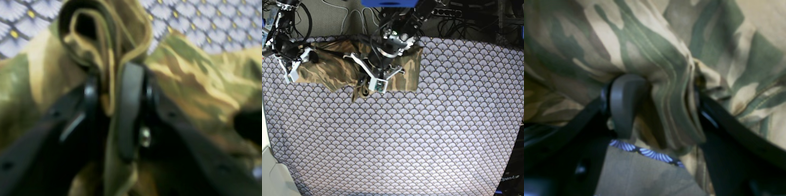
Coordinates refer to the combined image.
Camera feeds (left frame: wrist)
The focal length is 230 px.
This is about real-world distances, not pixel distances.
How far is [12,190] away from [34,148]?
0.016 m

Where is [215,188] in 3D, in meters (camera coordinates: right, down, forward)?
(0.021, 0.022, 0.058)

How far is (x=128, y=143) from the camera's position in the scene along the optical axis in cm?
9.7

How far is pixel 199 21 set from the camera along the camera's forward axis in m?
0.296

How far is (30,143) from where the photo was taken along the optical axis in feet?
0.235

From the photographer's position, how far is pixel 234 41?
1.023 ft

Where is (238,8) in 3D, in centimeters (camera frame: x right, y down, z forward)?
(14.9, -12.7, 33.1)

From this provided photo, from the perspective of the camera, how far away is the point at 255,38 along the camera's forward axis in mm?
328

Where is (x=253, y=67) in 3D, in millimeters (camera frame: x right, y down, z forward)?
(159, -40, 310)

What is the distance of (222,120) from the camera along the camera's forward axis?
0.251m

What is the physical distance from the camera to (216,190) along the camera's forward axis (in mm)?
58

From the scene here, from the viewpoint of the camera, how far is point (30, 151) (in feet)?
0.221

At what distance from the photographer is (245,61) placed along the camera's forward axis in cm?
30.7

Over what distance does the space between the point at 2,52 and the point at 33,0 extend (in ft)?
0.203
